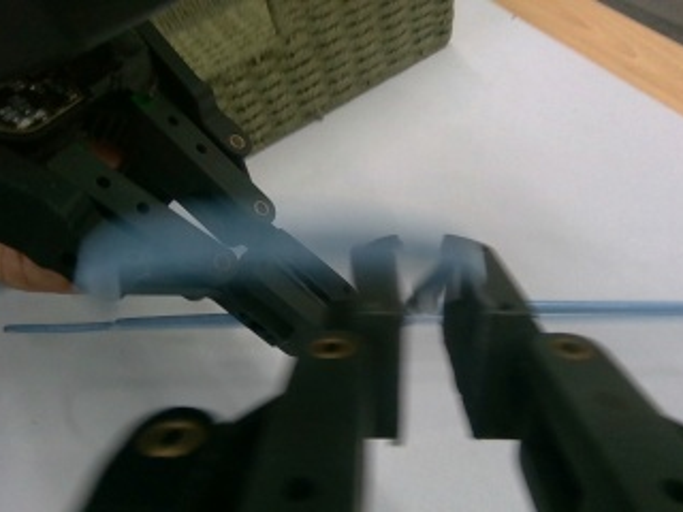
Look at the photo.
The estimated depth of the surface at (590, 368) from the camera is 6.2 centimetres.
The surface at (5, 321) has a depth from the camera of 29.8 centimetres.
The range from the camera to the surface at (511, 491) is 21.3 centimetres.
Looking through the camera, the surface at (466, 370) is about 8.1 centimetres away.
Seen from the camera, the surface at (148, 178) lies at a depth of 13.3 centimetres.
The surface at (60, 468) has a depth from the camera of 24.9 centimetres.
